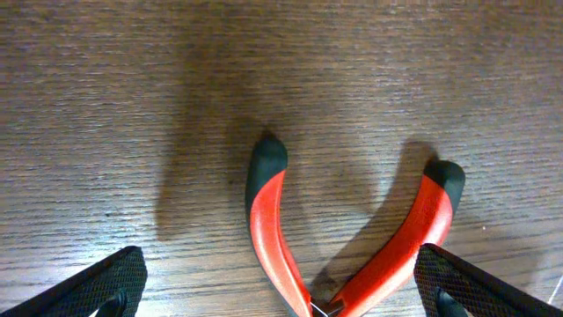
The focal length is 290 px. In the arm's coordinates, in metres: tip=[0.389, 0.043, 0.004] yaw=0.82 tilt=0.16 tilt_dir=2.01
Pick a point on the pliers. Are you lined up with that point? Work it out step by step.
Pliers: pixel (274, 219)
Spot straight below the gripper: (279, 256)
Gap right in the picture ≈ -0.002 m
Gap up in the picture ≈ 0.014 m
Picture right, in the arm's axes = (cos(yaw), sin(yaw)) = (cos(0.82), sin(0.82)) = (0.682, 0.731)
Picture up, in the arm's axes = (-sin(yaw), cos(yaw)) = (-0.731, 0.682)
Move = gap right × picture right + gap up × picture up = -0.002 × (0.682, 0.731) + 0.014 × (-0.731, 0.682) = (-0.012, 0.008) m
Goal = tip + move = (0.389, 0.043) + (-0.012, 0.008) = (0.377, 0.051) m
Length of the move = √((-0.012)² + 0.008²) = 0.014 m
Lined up (within 0.02 m)? 0.014 < 0.02, so yes
